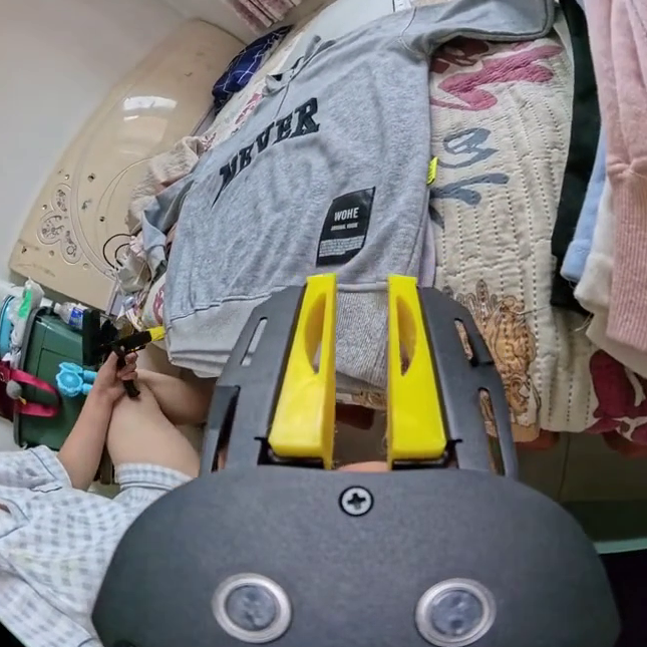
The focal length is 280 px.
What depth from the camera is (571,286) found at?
0.462 ft

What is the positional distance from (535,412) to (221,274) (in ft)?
1.648

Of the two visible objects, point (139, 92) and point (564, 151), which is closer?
point (564, 151)

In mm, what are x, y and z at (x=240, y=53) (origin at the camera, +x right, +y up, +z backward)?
(-729, 2010, -1486)

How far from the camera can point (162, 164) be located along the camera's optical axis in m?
1.181

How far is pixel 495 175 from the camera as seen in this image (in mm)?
208

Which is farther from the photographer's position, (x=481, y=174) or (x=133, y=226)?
(x=133, y=226)

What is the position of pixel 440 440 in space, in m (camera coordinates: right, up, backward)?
(0.027, -0.029, -0.062)

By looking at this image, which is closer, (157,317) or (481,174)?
(481,174)

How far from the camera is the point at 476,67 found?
0.794 ft

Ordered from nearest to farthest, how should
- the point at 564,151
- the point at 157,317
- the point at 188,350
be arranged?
the point at 564,151, the point at 188,350, the point at 157,317

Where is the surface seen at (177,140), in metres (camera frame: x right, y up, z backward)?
(-1.024, 1.163, -1.502)

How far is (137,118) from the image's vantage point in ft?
4.354

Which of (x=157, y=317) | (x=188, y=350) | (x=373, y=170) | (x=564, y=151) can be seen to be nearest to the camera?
(x=564, y=151)

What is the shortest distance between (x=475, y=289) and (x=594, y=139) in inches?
6.19

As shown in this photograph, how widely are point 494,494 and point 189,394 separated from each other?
3.197ft

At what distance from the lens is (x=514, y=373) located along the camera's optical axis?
0.186 m

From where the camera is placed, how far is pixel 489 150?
0.217 metres

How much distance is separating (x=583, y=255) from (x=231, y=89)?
2060 millimetres

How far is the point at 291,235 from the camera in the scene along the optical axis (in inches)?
14.50

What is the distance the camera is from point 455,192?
0.236 m

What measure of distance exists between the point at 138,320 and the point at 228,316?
30.85 inches

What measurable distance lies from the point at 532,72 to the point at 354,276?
1.083 feet
